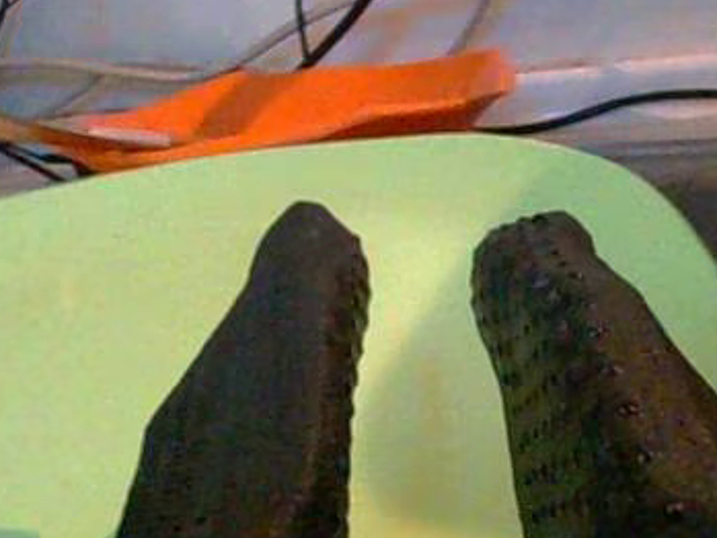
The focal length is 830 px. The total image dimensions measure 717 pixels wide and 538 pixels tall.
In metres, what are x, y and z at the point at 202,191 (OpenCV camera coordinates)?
(-0.044, -0.022, 0.230)

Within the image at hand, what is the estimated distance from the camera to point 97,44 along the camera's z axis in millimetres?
569

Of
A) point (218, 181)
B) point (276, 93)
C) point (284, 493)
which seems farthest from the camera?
point (276, 93)

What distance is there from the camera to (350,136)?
26.8 cm

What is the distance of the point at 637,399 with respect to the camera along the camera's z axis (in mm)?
67

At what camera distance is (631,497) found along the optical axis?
0.209ft

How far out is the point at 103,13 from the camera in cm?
55.9

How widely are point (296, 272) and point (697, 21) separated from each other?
0.448 m

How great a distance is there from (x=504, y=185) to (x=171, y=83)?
0.388 metres

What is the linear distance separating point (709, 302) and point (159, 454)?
4.53 inches

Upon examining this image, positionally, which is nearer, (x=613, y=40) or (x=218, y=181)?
(x=218, y=181)

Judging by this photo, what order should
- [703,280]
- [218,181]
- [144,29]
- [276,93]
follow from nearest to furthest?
[703,280] < [218,181] < [276,93] < [144,29]

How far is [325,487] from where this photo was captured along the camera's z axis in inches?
2.50

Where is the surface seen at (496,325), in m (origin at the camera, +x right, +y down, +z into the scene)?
(0.016, 0.007, 0.098)

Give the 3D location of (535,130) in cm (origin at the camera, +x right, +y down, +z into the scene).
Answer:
(10.7, -8.3, 48.6)

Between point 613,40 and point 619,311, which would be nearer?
point 619,311

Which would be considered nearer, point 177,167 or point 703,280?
point 703,280

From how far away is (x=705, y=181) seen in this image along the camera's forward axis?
39.0 cm

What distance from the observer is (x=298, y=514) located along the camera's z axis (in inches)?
2.35

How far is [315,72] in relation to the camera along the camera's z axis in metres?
0.439

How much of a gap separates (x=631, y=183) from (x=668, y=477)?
0.143m

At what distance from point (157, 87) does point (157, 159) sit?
0.972 ft
